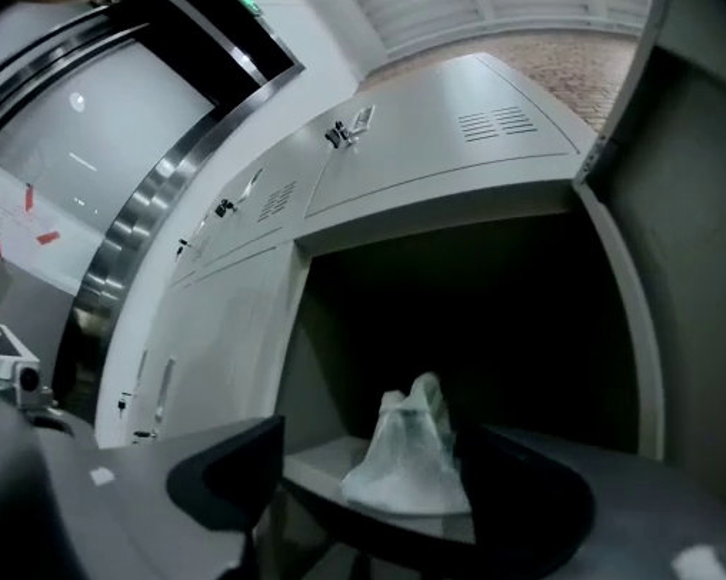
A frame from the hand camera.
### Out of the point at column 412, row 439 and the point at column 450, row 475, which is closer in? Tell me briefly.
The nearer one is the point at column 450, row 475.

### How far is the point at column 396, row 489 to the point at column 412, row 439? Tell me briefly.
About 0.034 m apart.

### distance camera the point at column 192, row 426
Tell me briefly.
Roughly 0.180 m.

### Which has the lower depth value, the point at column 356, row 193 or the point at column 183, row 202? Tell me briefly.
The closer one is the point at column 356, row 193.

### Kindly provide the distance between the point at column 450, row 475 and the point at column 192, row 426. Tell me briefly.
Estimated: 0.268 m.

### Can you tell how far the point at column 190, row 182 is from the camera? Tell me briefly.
It's roughly 0.636 m from the lens.

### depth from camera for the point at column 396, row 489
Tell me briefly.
0.100 m from the camera.

